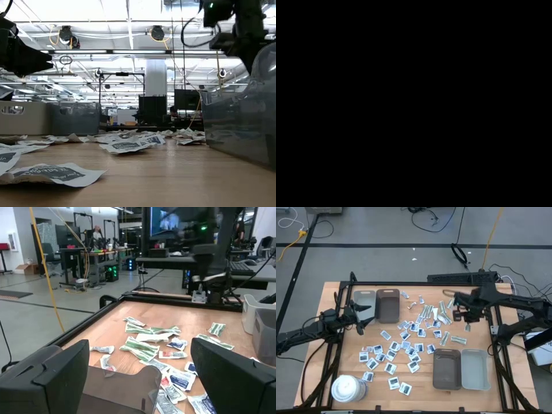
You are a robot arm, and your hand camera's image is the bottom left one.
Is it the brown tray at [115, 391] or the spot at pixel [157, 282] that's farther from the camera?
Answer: The spot at pixel [157, 282].
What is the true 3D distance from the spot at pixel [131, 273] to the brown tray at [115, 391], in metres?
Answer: Roughly 5.23 m.
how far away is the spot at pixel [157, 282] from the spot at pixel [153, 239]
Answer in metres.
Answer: Roughly 2.89 m.
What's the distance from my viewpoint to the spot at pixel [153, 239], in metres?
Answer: Roughly 1.16 m.
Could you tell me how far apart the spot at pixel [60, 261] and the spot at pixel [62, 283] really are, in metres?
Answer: Roughly 0.58 m.
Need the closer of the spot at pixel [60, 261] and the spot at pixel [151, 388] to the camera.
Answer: The spot at pixel [151, 388].
